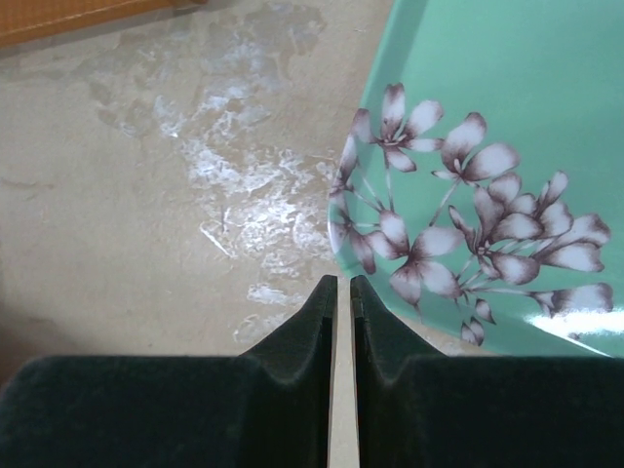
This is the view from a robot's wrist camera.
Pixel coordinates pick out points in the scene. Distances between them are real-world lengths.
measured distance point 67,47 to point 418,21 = 0.177 m.
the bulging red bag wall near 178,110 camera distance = Not visible.
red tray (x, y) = Red tray not found.
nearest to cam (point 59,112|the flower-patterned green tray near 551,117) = The flower-patterned green tray near 551,117.
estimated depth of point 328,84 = 0.196 m.
